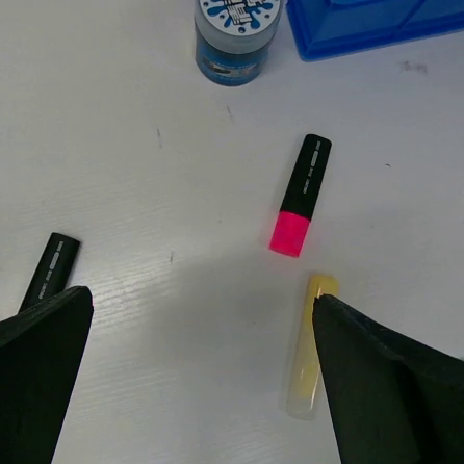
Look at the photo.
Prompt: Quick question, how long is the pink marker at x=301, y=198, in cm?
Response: 10.4

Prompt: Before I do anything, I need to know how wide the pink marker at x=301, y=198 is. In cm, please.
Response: 2.6

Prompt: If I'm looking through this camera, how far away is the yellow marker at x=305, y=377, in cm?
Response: 33.2

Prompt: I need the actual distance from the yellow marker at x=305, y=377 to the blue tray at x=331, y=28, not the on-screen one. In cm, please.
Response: 27.9

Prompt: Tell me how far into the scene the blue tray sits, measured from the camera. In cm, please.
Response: 32.0

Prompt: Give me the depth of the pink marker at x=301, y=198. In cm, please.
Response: 33.7

